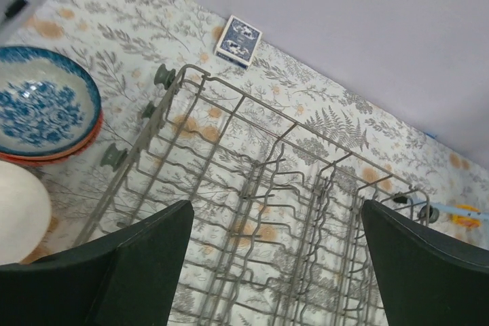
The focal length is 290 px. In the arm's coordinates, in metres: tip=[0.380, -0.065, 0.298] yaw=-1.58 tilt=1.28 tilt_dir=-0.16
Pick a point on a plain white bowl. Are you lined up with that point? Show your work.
Plain white bowl: at (22, 205)
Going straight down, the gripper lands at: (183, 249)
Gap right in the image ≈ -0.173 m
Gap up in the image ≈ 0.033 m
Image right, in the arm's axes = (cos(yaw), sin(yaw)) = (cos(-1.58), sin(-1.58)) = (-0.009, -1.000)
Image up, in the arm's axes = (-sin(yaw), cos(yaw)) = (1.000, -0.009)
Move = gap right × image right + gap up × image up = -0.173 × (-0.009, -1.000) + 0.033 × (1.000, -0.009) = (0.035, 0.173) m
Goal = tip + move = (0.380, -0.065) + (0.035, 0.173) = (0.415, 0.108) m
Distance to move = √(0.035² + 0.173²) = 0.177 m
Lined up (within 0.02 m)? 0.177 ≥ 0.02, so no
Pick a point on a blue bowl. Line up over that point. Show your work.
Blue bowl: at (47, 94)
Going straight down, the gripper lands at: (183, 249)
Gap right in the image ≈ -0.180 m
Gap up in the image ≈ 0.159 m
Image right, in the arm's axes = (cos(yaw), sin(yaw)) = (cos(-1.58), sin(-1.58)) = (-0.009, -1.000)
Image up, in the arm's axes = (-sin(yaw), cos(yaw)) = (1.000, -0.009)
Move = gap right × image right + gap up × image up = -0.180 × (-0.009, -1.000) + 0.159 × (1.000, -0.009) = (0.161, 0.179) m
Goal = tip + move = (0.380, -0.065) + (0.161, 0.179) = (0.541, 0.114) m
Distance to move = √(0.161² + 0.179²) = 0.241 m
Already lined up (within 0.02 m)? 0.241 ≥ 0.02, so no
